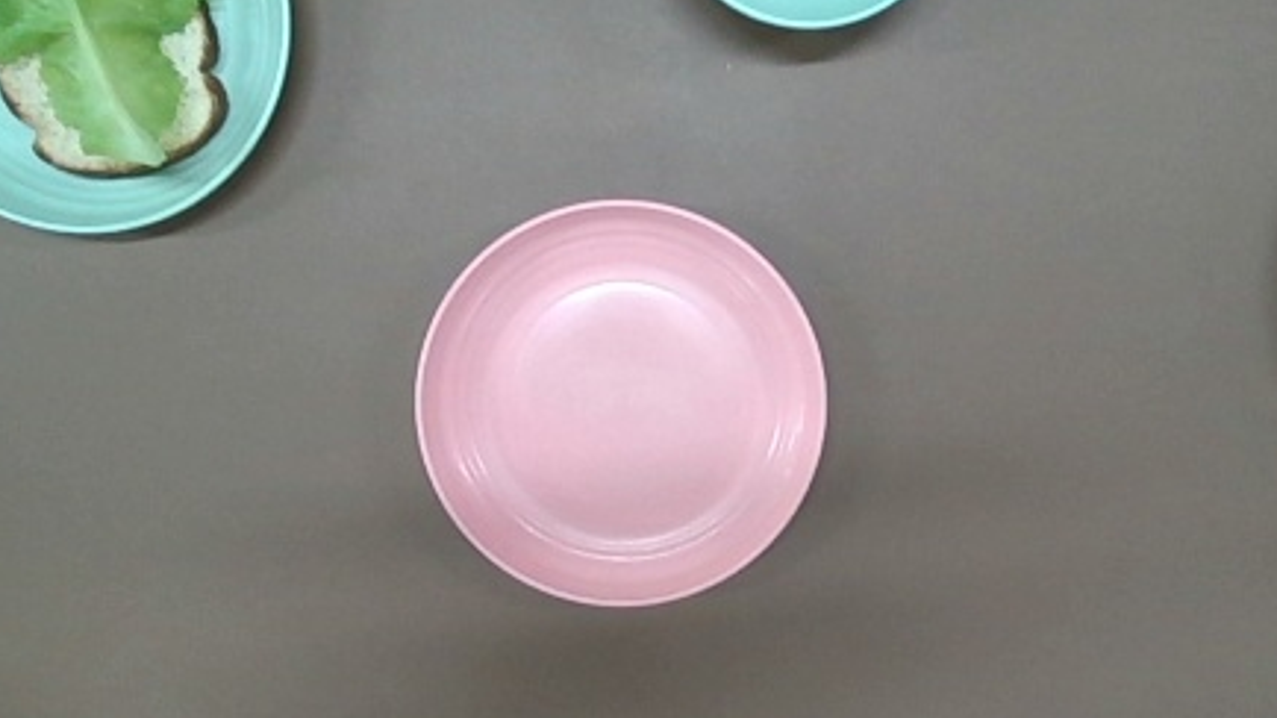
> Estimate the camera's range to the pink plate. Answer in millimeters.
about 571 millimeters
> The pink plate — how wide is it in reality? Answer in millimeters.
about 199 millimeters
